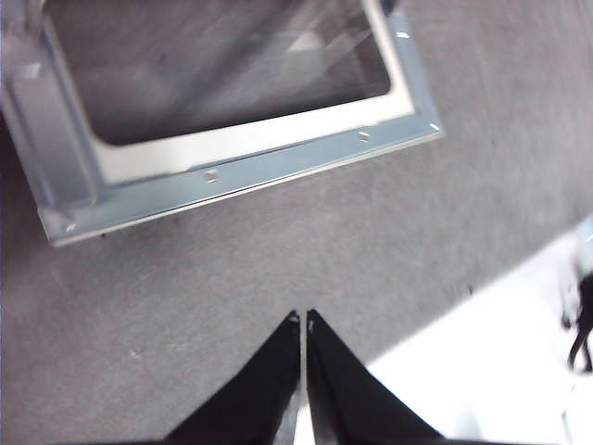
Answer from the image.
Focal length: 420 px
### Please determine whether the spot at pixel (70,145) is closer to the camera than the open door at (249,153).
yes

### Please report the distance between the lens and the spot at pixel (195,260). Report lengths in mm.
273 mm

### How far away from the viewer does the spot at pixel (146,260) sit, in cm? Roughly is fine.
26 cm

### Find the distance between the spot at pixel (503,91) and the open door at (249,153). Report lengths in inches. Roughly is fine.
14 in

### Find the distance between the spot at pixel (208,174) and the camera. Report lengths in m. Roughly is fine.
0.24 m

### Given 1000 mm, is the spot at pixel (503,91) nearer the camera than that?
yes

